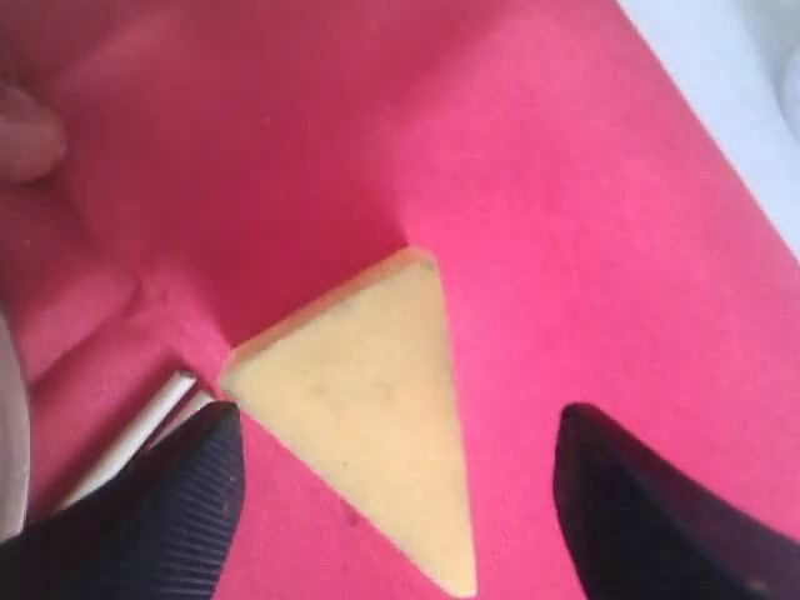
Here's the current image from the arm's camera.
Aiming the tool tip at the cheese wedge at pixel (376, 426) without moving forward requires 0.6 centimetres left and 0.2 centimetres up.
